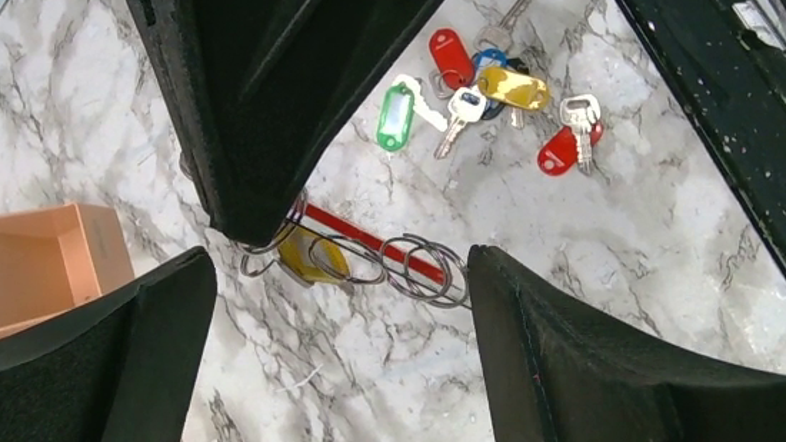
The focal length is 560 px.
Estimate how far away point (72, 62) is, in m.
0.51
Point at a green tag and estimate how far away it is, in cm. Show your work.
Location: (393, 132)
Endpoints: (389, 151), (402, 85)
Size in pixels = √((402 − 389)² + (151 − 85)²) = 67 px
True size ≈ 4.9 cm
Depth = focal length × true size ÷ size in pixels = 560 × 4.9 ÷ 67 = 41.0 cm
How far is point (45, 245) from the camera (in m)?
0.46
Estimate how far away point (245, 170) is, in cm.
11.9
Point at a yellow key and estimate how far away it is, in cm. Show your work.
Location: (516, 89)
Endpoints: (479, 77), (549, 100)
Size in pixels = √((549 − 479)² + (100 − 77)²) = 74 px
True size ≈ 5.0 cm
Depth = focal length × true size ÷ size in pixels = 560 × 5.0 ÷ 74 = 37.8 cm
